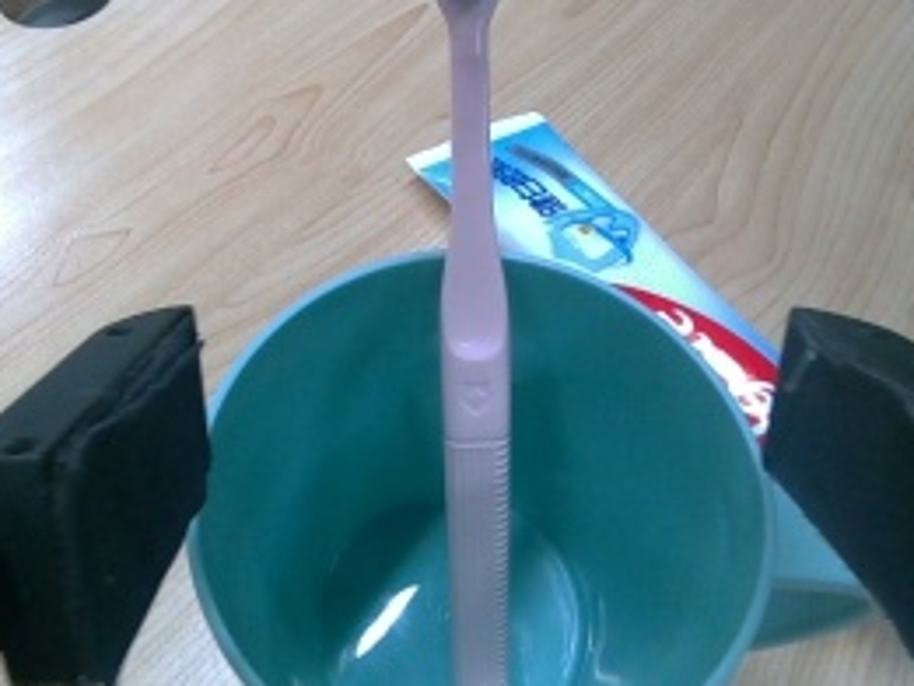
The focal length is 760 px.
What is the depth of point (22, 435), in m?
0.07
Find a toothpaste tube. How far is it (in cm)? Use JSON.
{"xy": [569, 222], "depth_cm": 24.3}
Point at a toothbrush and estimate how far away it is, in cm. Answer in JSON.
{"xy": [474, 652], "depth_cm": 16.0}
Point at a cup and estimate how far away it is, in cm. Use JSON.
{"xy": [674, 565], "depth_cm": 14.7}
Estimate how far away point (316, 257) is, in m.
0.26
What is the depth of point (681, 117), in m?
0.31
